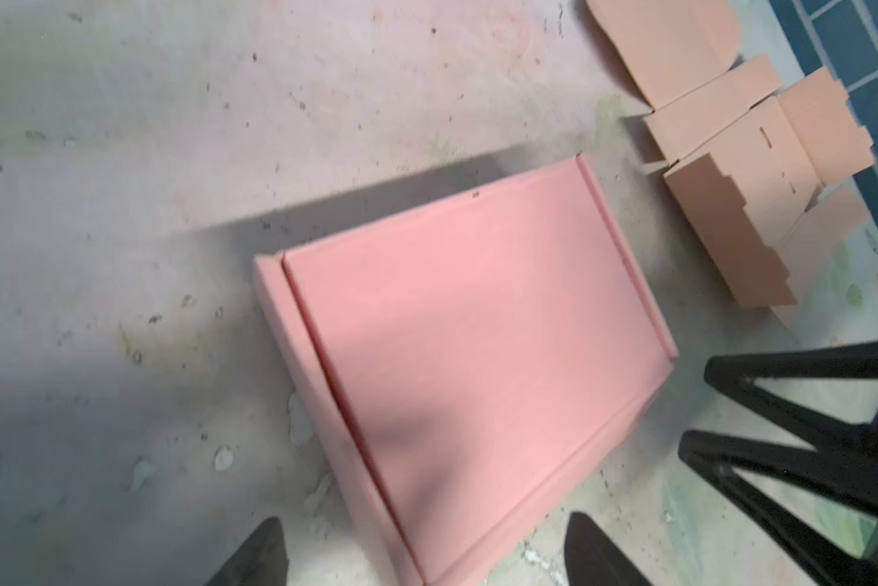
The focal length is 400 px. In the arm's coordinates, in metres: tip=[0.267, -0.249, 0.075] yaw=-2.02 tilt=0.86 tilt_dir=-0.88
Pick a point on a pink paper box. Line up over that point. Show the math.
Pink paper box: pixel (475, 338)
Spot straight below the gripper: (383, 517)
Offset right in the image: about 0.032 m
Offset up in the image: about 0.050 m
Image right, in the arm's axes = (cos(yaw), sin(yaw)) = (cos(-2.02), sin(-2.02)) = (-0.434, -0.901)
Image up, in the arm's axes = (-sin(yaw), cos(yaw)) = (0.901, -0.434)
Move = offset right * image right + offset up * image up = 0.032 * (-0.434, -0.901) + 0.050 * (0.901, -0.434) = (0.031, -0.051) m
Goal = tip + move = (0.267, -0.249) + (0.031, -0.051) = (0.298, -0.300) m
Length of the move = sqrt(0.031^2 + (-0.051)^2) = 0.060 m
Lined up before the move (within 0.02 m)? 0.060 >= 0.02, so no
